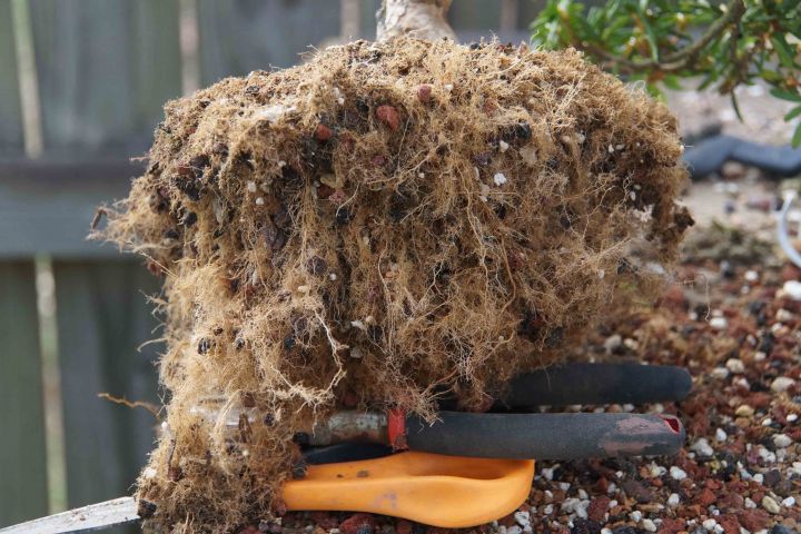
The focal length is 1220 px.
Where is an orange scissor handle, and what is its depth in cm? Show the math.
Pixel: (417, 488)
Endpoints: (284, 488), (528, 486)
Size in pixels = √((528 − 284)² + (488 − 486)²) = 244 px
Real size ≈ 9.4 cm
Depth = focal length × real size ÷ size in pixels = 1220 × 9.4 ÷ 244 = 47.0 cm
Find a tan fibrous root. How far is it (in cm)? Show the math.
Pixel: (382, 243)
Endpoints: (164, 358), (658, 105)
Size in pixels = √((658 − 164)² + (358 − 105)²) = 555 px
Real size ≈ 21.3 cm
Depth = focal length × real size ÷ size in pixels = 1220 × 21.3 ÷ 555 = 46.8 cm
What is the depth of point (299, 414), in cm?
47.7
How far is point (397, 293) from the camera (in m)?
0.46
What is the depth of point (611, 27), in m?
0.61
